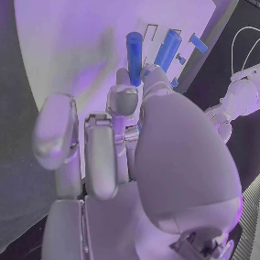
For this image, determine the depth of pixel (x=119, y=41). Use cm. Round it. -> around 12 centimeters
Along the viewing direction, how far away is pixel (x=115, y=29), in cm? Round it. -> around 10 centimeters
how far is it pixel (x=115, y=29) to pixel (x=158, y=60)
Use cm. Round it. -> around 8 centimeters
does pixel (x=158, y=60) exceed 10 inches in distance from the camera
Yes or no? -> no
